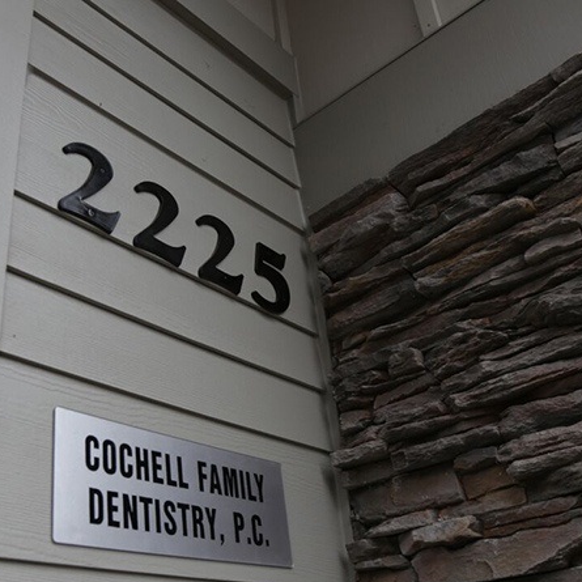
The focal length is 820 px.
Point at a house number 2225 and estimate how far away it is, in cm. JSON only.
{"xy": [161, 221], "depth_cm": 126.7}
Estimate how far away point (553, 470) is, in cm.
110.1
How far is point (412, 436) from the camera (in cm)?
127.3
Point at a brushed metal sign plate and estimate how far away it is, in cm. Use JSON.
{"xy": [164, 495], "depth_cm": 107.7}
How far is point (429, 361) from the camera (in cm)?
129.1
